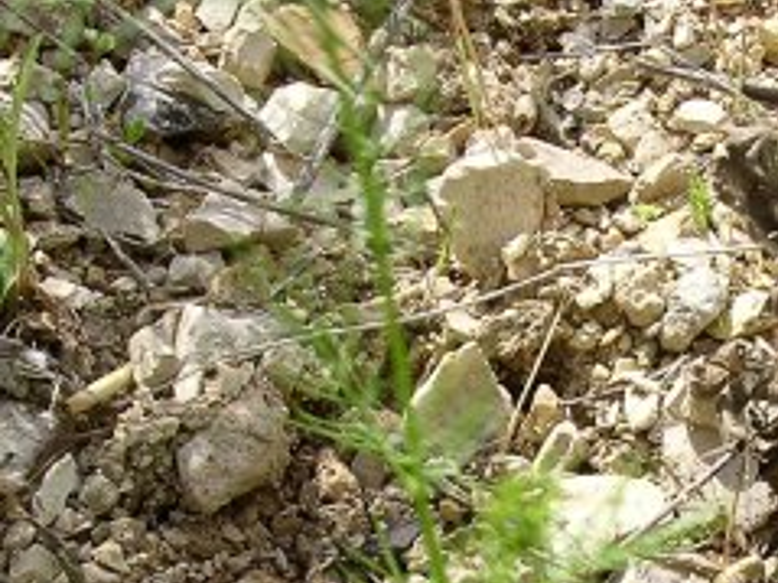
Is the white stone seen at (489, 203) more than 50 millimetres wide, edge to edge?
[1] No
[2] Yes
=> [1] No
